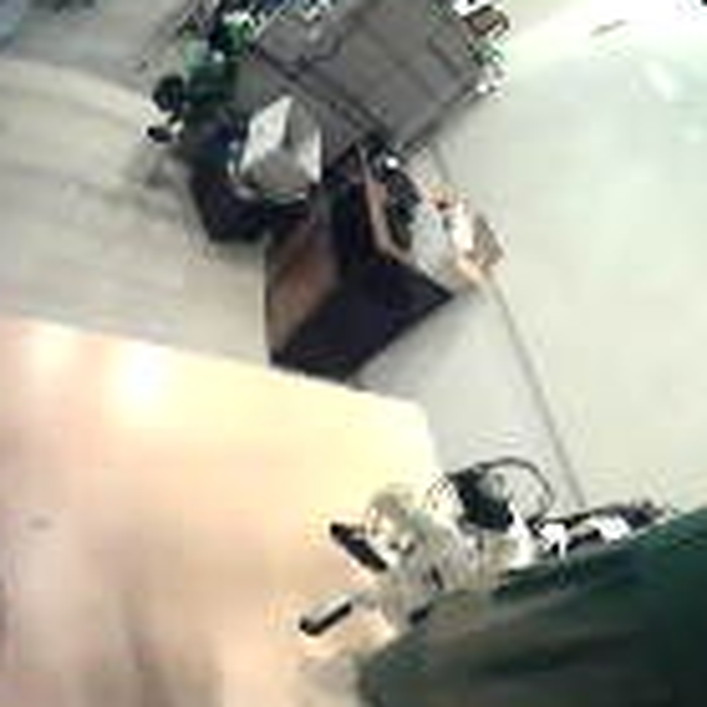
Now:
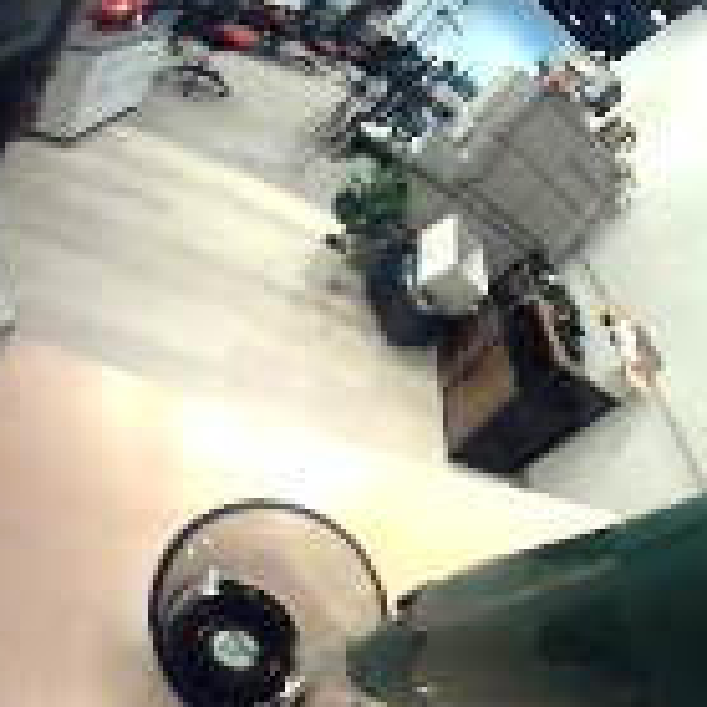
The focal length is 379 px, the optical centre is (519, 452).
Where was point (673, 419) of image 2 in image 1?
[510, 313]
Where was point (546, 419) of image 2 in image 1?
[376, 314]
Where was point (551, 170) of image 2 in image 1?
[407, 51]
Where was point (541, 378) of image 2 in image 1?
[364, 268]
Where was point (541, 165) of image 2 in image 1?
[396, 46]
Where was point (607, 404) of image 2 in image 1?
[440, 297]
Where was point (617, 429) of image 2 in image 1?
[450, 324]
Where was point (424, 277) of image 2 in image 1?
[248, 162]
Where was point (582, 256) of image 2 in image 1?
[430, 142]
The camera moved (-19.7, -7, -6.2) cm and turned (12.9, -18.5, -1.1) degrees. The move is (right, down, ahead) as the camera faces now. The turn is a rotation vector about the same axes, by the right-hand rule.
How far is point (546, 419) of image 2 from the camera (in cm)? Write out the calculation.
In image 1: (376, 314)
Lens distortion: too large to triangulate
Depth ≈ 165.0 cm
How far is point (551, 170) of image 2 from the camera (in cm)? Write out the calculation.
In image 1: (407, 51)
Lens distortion: too large to triangulate
Depth ≈ 167.0 cm
